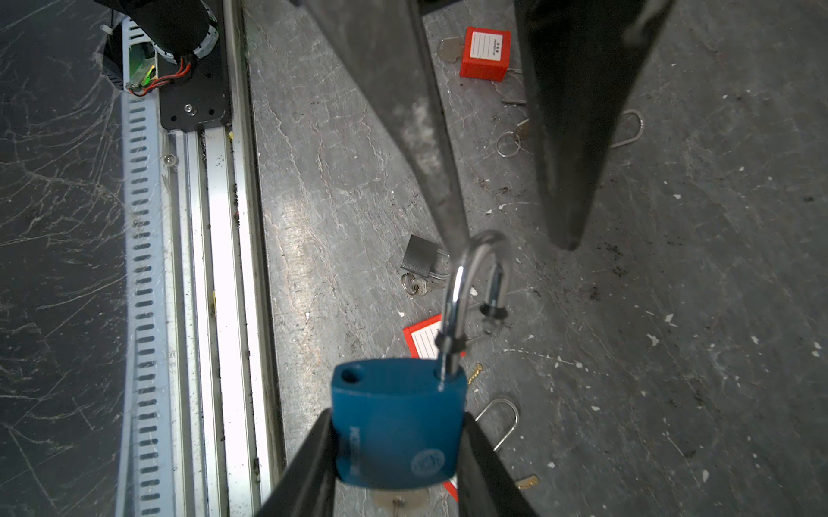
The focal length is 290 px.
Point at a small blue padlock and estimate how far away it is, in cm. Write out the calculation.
Position in the image: (395, 415)
Opposite edges: (332, 423), (462, 423)
Size in the image = 462 - 332 = 130 px
Real size ≈ 3.6 cm
Depth = focal length · real size / size in the image = 290 · 3.6 / 130 = 8.0 cm
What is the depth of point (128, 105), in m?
0.313
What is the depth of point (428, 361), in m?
0.089
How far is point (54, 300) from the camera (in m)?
0.288
